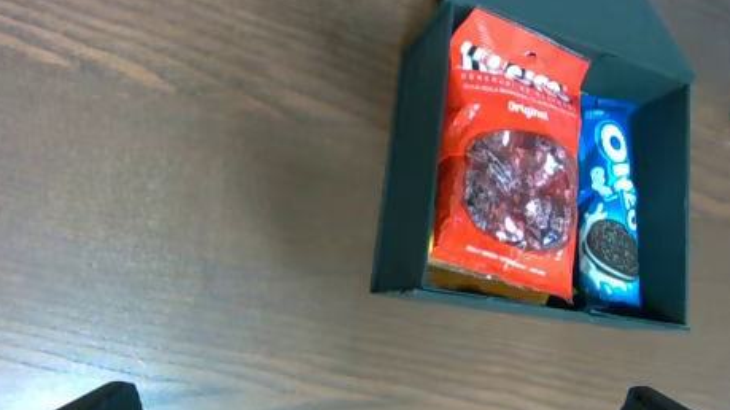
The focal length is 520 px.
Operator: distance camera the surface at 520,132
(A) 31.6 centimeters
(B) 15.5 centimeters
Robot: A
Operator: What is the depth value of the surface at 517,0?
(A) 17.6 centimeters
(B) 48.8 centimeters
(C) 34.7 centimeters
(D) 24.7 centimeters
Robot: C
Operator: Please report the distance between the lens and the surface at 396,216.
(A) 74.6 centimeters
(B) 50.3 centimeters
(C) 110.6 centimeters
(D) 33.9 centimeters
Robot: D
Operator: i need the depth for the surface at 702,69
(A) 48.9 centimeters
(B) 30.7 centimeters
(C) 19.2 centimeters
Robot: A
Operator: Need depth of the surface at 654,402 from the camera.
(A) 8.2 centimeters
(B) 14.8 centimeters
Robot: A
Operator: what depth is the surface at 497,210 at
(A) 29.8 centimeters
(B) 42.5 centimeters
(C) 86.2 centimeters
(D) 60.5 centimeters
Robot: A
